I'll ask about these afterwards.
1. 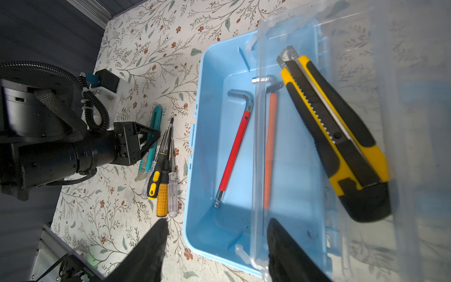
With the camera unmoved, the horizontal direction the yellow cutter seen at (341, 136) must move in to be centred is left.
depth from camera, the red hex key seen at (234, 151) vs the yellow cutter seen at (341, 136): farther
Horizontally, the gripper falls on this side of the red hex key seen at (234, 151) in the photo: left
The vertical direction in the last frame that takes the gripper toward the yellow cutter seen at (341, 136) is up.
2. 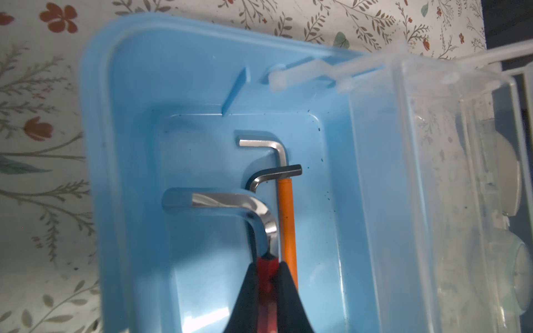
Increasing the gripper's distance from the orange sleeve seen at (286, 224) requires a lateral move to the left.
